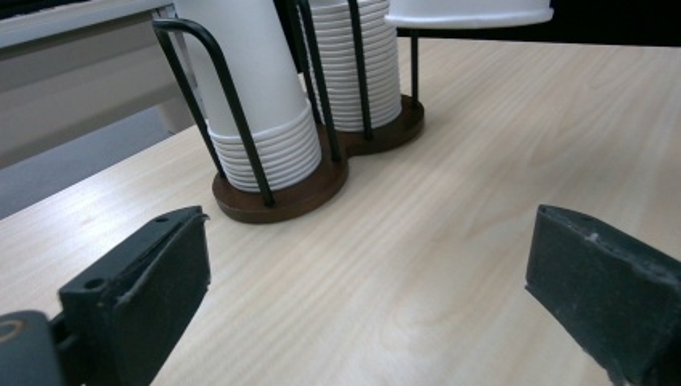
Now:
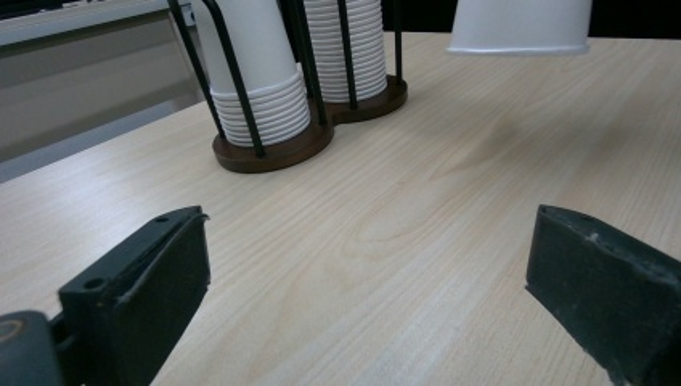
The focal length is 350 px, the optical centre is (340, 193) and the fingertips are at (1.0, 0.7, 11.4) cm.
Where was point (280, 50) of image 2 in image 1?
[287, 86]
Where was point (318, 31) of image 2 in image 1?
[329, 55]
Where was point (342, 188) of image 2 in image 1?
[368, 247]
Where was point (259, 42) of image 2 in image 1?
[264, 78]
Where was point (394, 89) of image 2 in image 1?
[410, 114]
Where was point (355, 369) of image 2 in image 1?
out of view
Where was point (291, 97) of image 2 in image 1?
[300, 136]
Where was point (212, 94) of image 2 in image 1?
[211, 134]
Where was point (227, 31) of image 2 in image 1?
[228, 71]
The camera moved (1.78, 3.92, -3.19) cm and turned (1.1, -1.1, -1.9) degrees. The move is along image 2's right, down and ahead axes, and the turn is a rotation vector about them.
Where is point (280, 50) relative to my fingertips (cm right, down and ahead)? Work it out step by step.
Match in image 1: (287, 86)
Lens distortion: small
Without the rotation = (287, 86) rotated by (-1.1, 1.1, 1.9) degrees = (298, 92)
Shift in y = 92 - 50 = 42 px
Pixels from centre = 92 - 193 = -101 px
Depth = (focal length * move down - pixels from centre * move ahead) / shift = (350 * 3.92 - (-101) * (-3.19)) / 42 = (1372 - 322.19) / 42 = 1049.81 / 42 = 25.0 cm
Right of the camera = (x - centre x) * depth / focal length = (280 - 340) * 25.0 / 350 = -4.3 cm
Down from the camera = (y - centre y) * depth / focal length = (50 - 193) * 25.0 / 350 = -10.2 cm
Offset = (right, down, depth) - fingertips = (-4.3, -10.2, 25.0) - (1.0, 0.7, 11.4) = (-5.3, -10.9, 13.6) cm
Would closing now pinch that exact spot? no
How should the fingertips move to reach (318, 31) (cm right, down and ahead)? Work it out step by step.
Match in image 1: (329, 55)
Lens distortion: small
Without the rotation = (329, 55) rotated by (-1.1, 1.1, 1.9) degrees = (340, 63)
Shift in y = 63 - 31 = 32 px
Pixels from centre = 63 - 193 = -130 px
Depth = (focal length * move down - pixels from centre * move ahead) / shift = (350 * 3.92 - (-130) * (-3.19)) / 32 = (1372 - 414.7) / 32 = 957.3 / 32 = 29.9 cm
Right of the camera = (x - centre x) * depth / focal length = (318 - 340) * 29.9 / 350 = -1.9 cm
Down from the camera = (y - centre y) * depth / focal length = (31 - 193) * 29.9 / 350 = -13.8 cm
Offset = (right, down, depth) - fingertips = (-1.9, -13.8, 29.9) - (1.0, 0.7, 11.4) = (-2.9, -14.5, 18.5) cm
Would closing now pinch that exact spot? no
